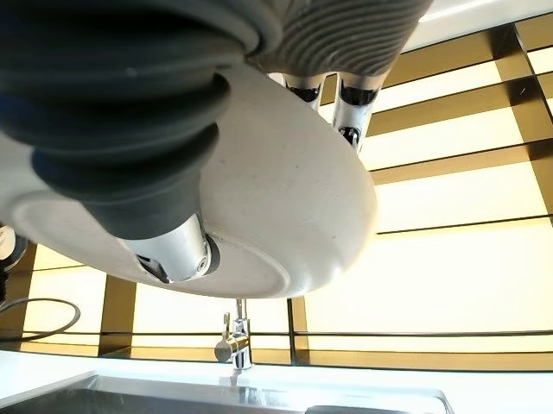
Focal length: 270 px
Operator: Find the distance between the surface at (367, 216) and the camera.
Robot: 107 mm from the camera.
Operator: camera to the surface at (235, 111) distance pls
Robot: The camera is 75 mm from the surface at (235, 111).
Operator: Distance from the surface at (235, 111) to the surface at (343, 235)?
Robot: ~57 mm
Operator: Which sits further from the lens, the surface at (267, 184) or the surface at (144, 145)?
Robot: The surface at (267, 184) is the farther one.
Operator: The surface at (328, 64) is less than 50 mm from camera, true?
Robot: No.
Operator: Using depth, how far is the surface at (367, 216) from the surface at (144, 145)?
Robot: Best guess: 85 mm.
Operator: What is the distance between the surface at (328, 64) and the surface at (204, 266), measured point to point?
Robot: Somewhere around 86 mm.
